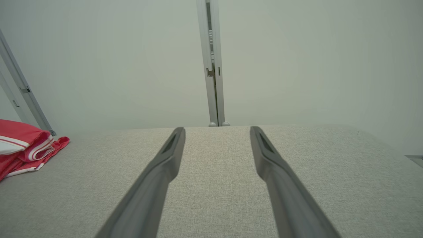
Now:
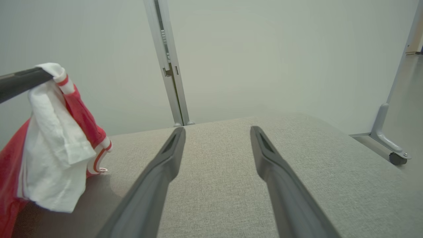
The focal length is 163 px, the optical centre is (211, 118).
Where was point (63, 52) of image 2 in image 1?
[118, 47]
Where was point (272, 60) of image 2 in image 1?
[322, 67]
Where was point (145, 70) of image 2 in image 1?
[189, 69]
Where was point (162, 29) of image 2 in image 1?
[210, 29]
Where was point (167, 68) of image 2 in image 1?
[210, 69]
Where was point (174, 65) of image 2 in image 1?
[218, 66]
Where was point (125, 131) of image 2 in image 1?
[163, 125]
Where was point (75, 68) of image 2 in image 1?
[127, 63]
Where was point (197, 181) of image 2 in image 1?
[245, 186]
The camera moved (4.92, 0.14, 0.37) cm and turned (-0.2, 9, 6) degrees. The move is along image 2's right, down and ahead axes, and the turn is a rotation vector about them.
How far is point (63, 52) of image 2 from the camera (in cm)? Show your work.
Same point in image 1: (118, 47)
Lens distortion: too large to triangulate
Depth by eye ≈ 62.6 cm
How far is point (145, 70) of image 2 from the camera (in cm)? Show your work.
Same point in image 1: (189, 69)
Lens distortion: small
Corrected for the turn = (189, 69) rotated by (0.2, -9, -6) degrees = (157, 71)
Parallax in x = 157 - 145 = 12 px
Pixels from centre = 157 - 211 = -54 px
Depth = (focal length × move right - pixels from centre × move ahead) / parallax = (163 × 4.92 - (-54) × 0.37) / 12 = (801.96 - (-19.98)) / 12 = 821.94 / 12 = 68.5 cm
